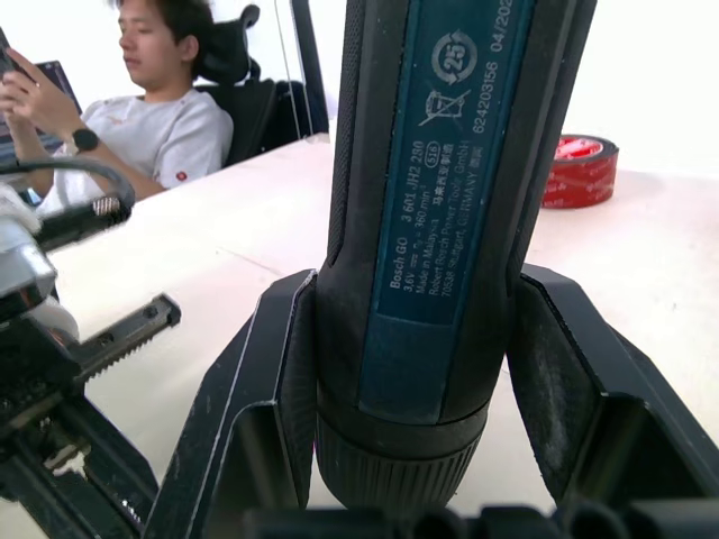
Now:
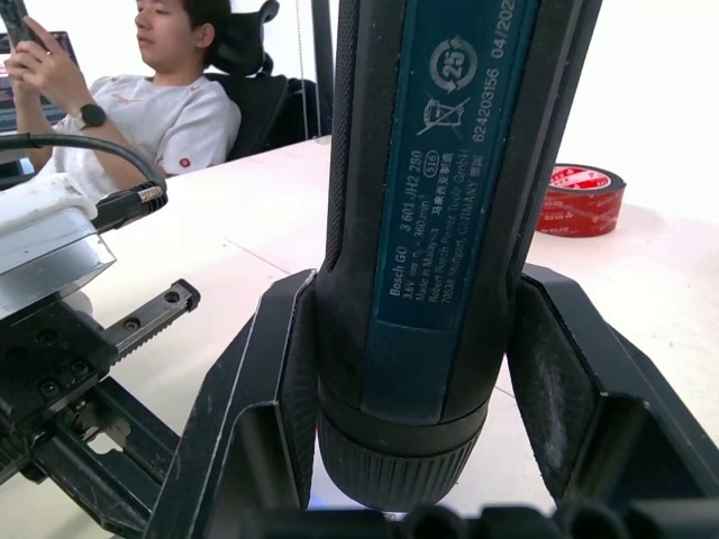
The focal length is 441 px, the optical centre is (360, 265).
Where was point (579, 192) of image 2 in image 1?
[570, 162]
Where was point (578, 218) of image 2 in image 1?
[571, 188]
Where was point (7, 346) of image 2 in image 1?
out of view
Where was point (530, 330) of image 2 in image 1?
on the gripper
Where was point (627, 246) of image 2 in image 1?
[625, 212]
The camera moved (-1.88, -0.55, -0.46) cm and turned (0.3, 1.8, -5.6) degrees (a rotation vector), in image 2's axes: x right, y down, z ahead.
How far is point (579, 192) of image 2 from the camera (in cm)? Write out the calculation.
Match in image 1: (570, 162)
Lens distortion: small
With the camera's turn undone = (570, 162) rotated by (-0.3, -1.8, 5.6) degrees = (562, 186)
Disparity in x = 562 - 579 = -17 px
Pixels from centre = 562 - 360 = 202 px
Depth = (focal length × move right - pixels from centre × move ahead) / disparity = (441 × (-1.88) - 202 × (-0.46)) / (-17) = (-829.08 - (-92.92)) / (-17) = -736.16 / (-17) = 43.3 cm
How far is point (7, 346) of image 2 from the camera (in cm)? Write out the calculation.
Match in image 1: out of view, so can't triangulate
Depth by eye ≈ 12.0 cm
